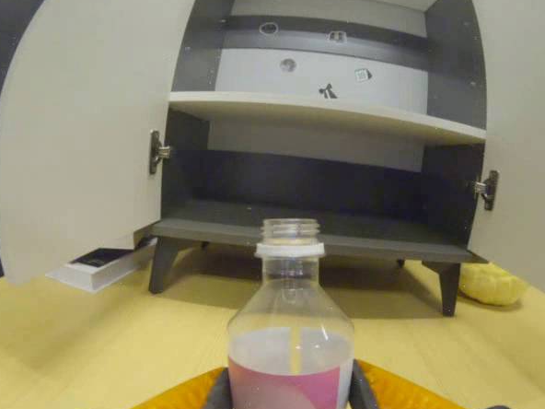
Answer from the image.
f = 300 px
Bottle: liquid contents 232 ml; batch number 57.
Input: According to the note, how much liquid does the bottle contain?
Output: 232 ml
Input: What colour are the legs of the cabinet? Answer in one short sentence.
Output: The cabinet's legs are dark grey.
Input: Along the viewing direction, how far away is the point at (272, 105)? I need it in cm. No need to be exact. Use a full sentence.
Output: The distance between the lens and the point at (272, 105) is 38 centimetres.
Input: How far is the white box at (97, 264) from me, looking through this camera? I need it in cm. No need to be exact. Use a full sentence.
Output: In camera coordinates, the white box at (97, 264) has a depth of 43 centimetres.
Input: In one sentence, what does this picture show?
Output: A clear bottle is held in front of a small cabinet with its doors open, standing on a light wooden surface.
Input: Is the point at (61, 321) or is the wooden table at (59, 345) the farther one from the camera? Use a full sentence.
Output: Comparing how far the point at (61, 321) and the wooden table at (59, 345) are from the camera, the farther is the point at (61, 321).
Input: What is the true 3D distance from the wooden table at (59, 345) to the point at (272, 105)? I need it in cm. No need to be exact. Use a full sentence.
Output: The direct distance between the wooden table at (59, 345) and the point at (272, 105) works out to 46 centimetres.
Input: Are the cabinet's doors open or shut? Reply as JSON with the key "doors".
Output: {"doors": "open"}
